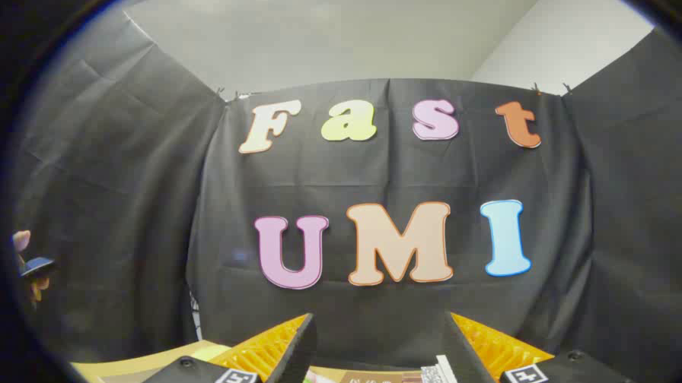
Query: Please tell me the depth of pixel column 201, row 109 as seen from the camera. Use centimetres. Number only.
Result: 115.2
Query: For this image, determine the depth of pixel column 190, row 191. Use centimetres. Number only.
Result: 105.2
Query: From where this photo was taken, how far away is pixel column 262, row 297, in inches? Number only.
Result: 34.4
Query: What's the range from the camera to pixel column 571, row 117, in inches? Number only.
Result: 32.7
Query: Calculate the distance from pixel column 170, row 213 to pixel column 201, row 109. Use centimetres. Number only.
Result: 65.8
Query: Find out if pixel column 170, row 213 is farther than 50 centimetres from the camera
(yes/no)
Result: yes
